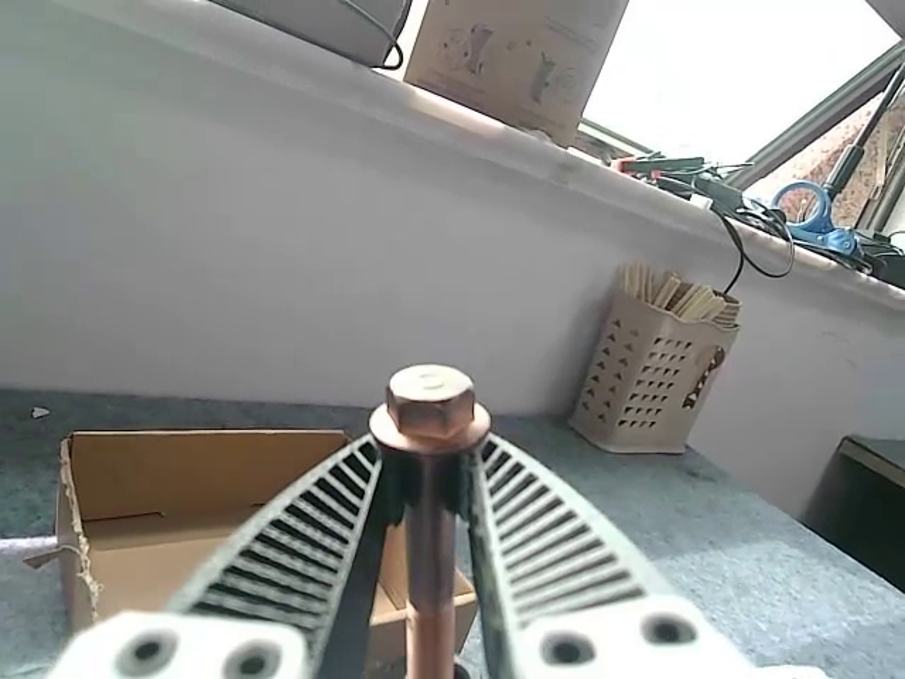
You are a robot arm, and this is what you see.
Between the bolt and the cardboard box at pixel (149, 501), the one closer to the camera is the bolt.
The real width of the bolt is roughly 17 mm.
